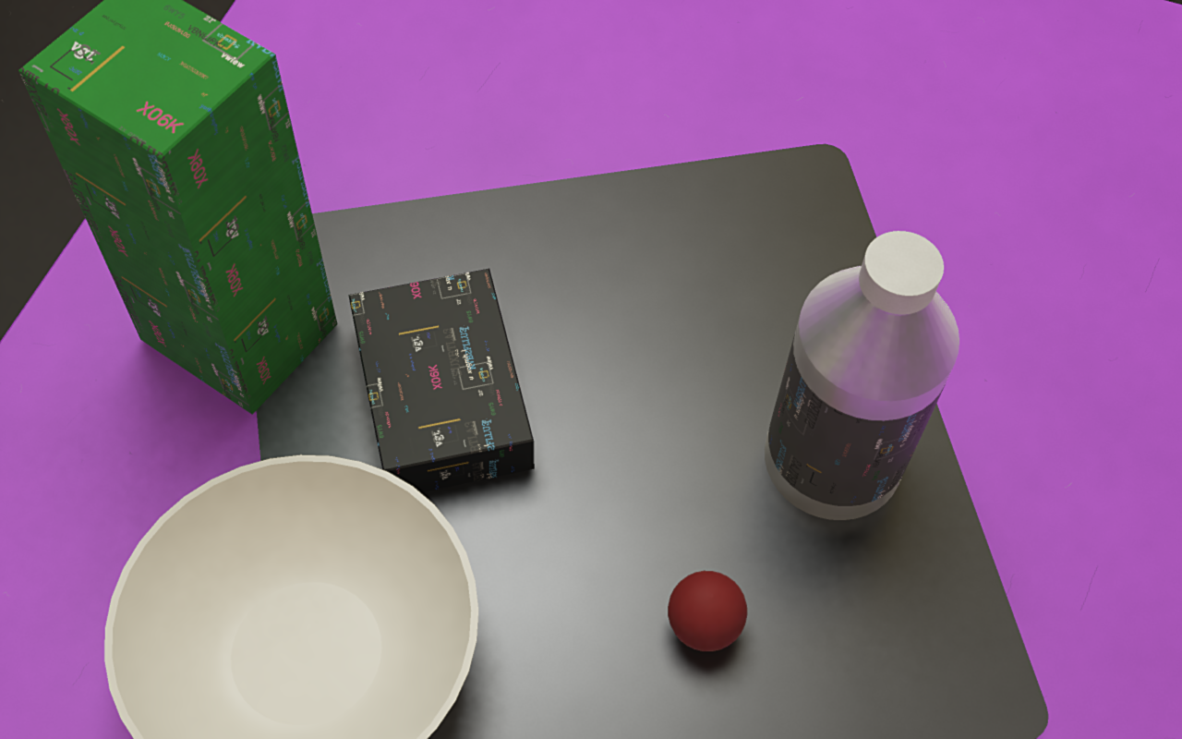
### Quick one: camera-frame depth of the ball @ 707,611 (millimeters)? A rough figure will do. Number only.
613

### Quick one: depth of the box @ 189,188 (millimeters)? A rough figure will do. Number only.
554

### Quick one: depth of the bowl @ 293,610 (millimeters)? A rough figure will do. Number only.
639

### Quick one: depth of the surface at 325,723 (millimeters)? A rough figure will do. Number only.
614

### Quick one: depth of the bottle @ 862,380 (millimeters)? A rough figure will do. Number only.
575

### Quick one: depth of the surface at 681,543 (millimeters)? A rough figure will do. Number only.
665

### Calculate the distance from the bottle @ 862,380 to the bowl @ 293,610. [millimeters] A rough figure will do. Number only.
268

